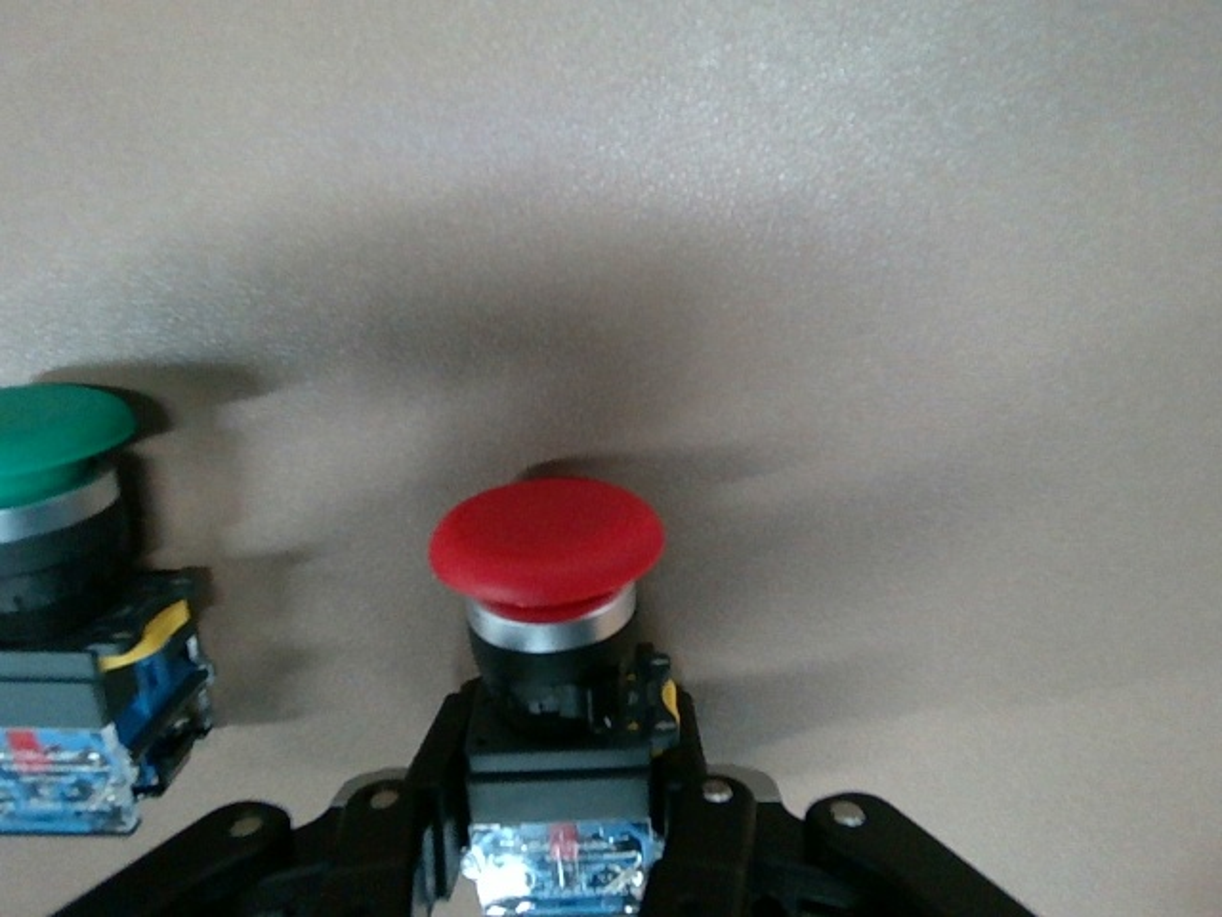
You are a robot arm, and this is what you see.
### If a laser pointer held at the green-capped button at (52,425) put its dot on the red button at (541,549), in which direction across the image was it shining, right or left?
Right.

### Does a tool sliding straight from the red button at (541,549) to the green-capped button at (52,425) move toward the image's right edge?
No.

